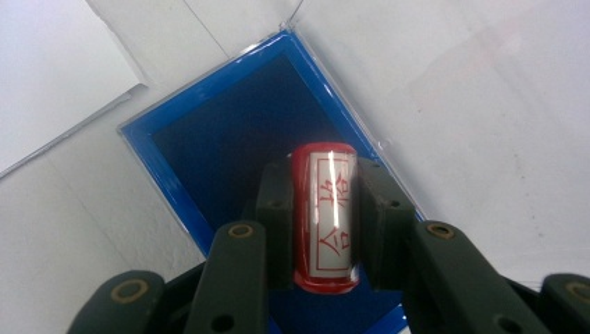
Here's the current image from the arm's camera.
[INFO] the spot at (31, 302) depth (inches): 5
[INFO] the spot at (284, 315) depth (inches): 5
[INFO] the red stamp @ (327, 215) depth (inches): 3
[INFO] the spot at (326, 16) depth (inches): 6
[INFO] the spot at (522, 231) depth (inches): 6
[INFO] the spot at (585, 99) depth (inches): 6
